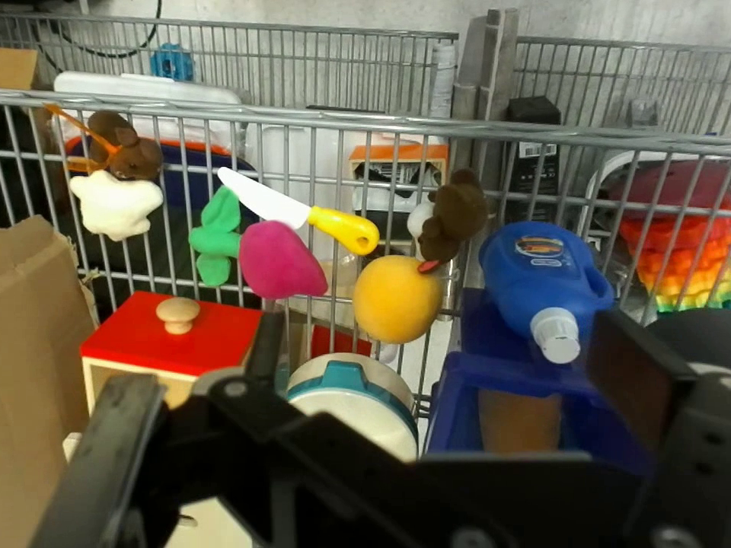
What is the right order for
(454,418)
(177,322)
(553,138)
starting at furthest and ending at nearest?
(177,322) > (553,138) > (454,418)

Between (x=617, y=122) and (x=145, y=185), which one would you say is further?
(x=617, y=122)

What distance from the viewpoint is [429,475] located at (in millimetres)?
85

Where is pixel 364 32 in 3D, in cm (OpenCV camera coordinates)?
(-0.3, -40.9, 94.5)

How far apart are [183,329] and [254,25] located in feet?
2.389

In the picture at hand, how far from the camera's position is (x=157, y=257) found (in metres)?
0.490

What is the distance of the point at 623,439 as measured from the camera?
0.386m

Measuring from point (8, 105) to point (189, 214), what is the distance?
15.4 centimetres

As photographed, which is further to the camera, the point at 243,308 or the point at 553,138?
the point at 243,308

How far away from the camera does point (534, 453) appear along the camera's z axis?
1.415 feet

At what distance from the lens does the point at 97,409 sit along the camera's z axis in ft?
0.340

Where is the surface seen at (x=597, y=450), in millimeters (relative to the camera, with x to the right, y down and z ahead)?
(170, 130, 419)

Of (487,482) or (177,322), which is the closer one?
(487,482)

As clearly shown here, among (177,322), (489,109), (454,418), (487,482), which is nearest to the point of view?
(487,482)

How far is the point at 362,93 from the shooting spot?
1.008m

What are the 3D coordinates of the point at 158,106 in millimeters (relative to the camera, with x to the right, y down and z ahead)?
(-153, -124, 407)

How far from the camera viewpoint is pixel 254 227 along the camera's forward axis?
415mm

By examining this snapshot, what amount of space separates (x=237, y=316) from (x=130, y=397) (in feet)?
1.176

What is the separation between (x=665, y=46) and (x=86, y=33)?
1044 mm

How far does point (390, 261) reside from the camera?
0.407 metres

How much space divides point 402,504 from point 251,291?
0.411 m

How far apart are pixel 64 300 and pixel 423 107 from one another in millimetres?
709

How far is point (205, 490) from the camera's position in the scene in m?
0.114
